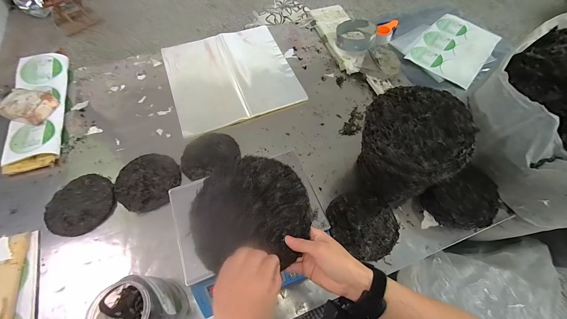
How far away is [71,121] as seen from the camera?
940 mm

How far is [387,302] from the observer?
32.6 centimetres

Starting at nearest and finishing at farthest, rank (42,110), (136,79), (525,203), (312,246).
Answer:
(312,246)
(525,203)
(42,110)
(136,79)

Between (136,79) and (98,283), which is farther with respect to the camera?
(136,79)

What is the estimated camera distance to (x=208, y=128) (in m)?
0.94

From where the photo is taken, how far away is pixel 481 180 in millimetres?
787

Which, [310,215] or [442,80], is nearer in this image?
[310,215]

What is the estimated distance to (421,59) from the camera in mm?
1292

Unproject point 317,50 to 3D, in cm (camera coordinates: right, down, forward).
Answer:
(16.3, -52.7, 117.1)

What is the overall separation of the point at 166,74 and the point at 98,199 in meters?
0.58

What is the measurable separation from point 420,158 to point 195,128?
0.76 metres

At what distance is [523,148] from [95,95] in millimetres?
1495

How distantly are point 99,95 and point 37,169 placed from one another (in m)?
0.36

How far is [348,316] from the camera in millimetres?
347

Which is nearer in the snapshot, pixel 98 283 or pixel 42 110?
pixel 98 283

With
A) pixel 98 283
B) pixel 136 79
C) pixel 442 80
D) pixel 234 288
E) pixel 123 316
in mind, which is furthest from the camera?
pixel 442 80

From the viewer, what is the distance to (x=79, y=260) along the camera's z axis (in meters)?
0.71

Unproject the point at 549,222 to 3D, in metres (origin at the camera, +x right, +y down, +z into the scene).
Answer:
(0.849, 0.200, 0.772)

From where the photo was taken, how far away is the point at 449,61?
1.30m

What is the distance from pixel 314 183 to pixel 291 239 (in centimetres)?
46.5

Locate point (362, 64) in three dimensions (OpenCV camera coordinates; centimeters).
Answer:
(34.7, -42.1, 106.6)

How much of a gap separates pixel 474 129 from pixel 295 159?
0.39 m

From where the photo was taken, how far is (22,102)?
2.788 feet
